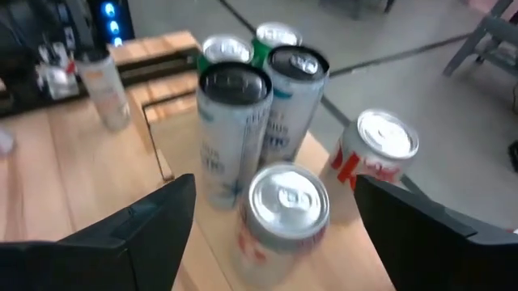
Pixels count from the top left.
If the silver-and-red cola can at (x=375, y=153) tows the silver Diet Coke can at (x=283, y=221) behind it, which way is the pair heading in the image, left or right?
Right

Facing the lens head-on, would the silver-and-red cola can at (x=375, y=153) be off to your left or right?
Left

